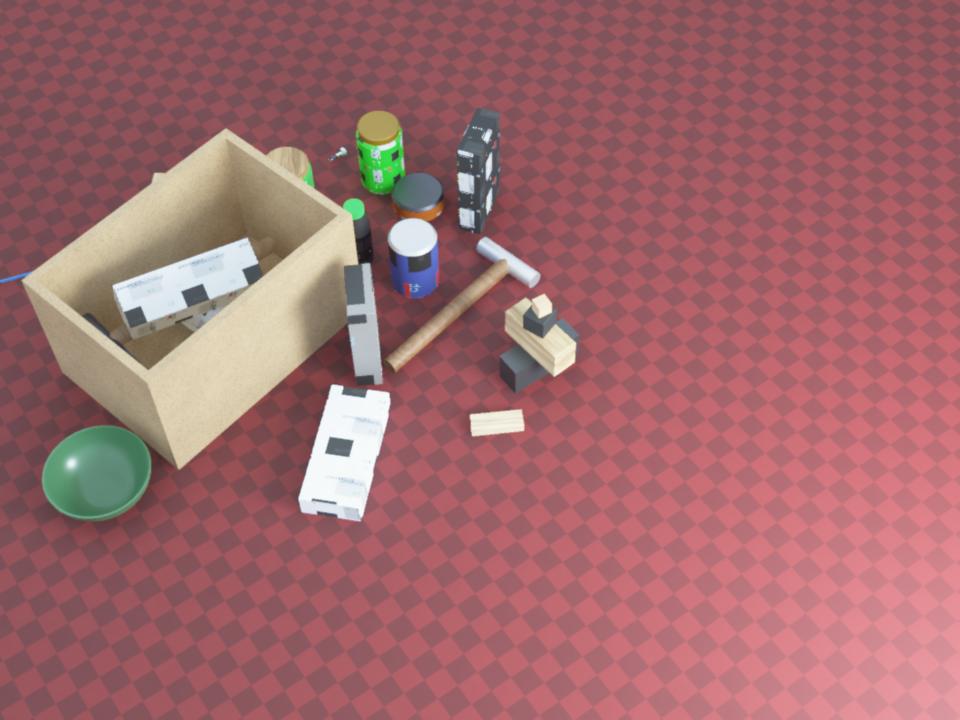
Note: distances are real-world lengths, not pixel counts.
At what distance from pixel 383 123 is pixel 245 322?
1.529 ft

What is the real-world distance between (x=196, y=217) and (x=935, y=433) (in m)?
1.137

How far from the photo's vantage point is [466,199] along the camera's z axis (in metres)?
2.165

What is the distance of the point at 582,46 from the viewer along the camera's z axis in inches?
97.46

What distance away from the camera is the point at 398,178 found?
7.397ft

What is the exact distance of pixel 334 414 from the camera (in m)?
1.982

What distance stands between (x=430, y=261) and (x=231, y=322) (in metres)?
0.354

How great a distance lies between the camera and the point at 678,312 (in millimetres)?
2130

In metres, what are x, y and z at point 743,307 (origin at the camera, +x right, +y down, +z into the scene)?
(0.406, -0.081, 2.135)

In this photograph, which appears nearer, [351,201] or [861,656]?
[861,656]

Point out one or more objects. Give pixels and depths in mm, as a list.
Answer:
- block [544,349]: 1973 mm

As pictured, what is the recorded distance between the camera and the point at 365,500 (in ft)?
6.357

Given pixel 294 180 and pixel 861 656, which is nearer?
pixel 861 656

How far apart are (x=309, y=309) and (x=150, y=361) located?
267 mm

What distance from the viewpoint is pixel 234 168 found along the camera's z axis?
2.096 meters

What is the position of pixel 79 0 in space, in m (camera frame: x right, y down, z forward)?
(-0.739, -0.663, 2.558)

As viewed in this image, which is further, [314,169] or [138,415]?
[314,169]

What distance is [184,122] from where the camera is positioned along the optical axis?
237.4 centimetres
